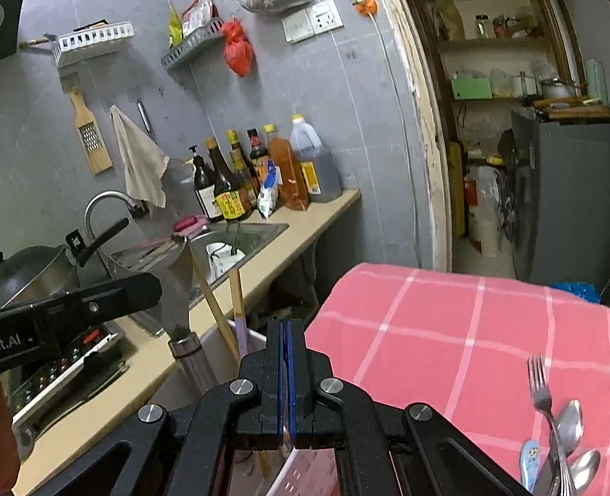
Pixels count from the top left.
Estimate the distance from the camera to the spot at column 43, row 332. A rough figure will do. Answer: 3 inches
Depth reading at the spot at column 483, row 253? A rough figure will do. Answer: 59 inches
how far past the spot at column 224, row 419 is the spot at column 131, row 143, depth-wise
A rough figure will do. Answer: 26 inches
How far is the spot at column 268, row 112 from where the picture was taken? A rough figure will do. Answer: 33 inches
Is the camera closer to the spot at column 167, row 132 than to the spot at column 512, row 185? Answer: Yes
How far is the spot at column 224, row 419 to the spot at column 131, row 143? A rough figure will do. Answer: 35 inches
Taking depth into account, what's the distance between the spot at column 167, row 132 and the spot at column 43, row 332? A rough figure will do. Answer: 38 inches
